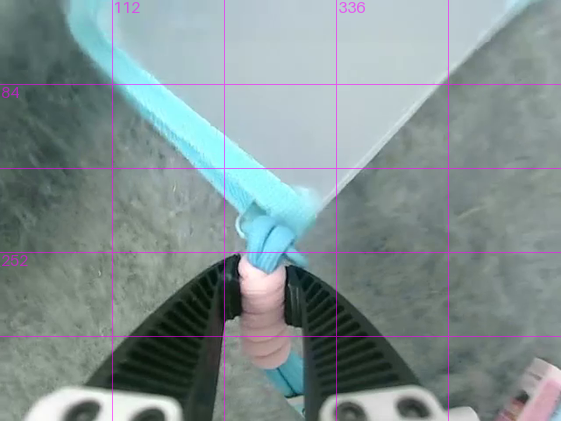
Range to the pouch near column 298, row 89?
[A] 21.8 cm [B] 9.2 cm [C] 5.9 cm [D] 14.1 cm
[A] 21.8 cm
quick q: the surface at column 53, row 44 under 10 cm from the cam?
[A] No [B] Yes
[A] No
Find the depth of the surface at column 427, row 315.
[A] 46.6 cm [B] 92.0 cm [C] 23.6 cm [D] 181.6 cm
[C] 23.6 cm
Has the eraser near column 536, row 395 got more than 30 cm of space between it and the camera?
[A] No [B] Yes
[A] No
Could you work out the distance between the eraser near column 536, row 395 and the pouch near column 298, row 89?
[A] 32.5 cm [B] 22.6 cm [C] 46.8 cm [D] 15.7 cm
[B] 22.6 cm
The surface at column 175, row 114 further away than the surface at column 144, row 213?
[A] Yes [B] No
[B] No
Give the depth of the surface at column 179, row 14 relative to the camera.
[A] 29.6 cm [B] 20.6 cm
[B] 20.6 cm
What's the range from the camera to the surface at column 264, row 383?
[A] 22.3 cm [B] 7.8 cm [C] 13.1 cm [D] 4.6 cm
[A] 22.3 cm
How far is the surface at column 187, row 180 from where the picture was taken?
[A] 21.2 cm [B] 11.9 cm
[A] 21.2 cm
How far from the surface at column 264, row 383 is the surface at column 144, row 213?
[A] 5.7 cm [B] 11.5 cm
[B] 11.5 cm
